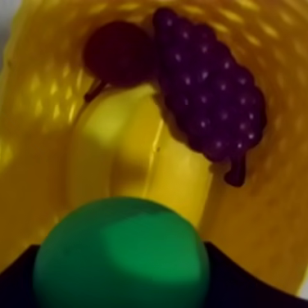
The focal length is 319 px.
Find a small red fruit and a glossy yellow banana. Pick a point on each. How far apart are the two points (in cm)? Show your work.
Small red fruit: pixel (116, 51), depth ≈ 21.4 cm
Glossy yellow banana: pixel (124, 147), depth ≈ 23.4 cm
Gap in the image plane ≈ 6.8 cm
Depth gap = 23.4 - 21.4 = 2.0 cm
Straight-line distance = √(gap in the image plane² + depth gap²) = √(6.8² + 2.0²) = 7.1 cm
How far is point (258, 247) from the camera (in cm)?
19.0
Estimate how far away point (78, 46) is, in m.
0.213
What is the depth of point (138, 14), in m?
0.207
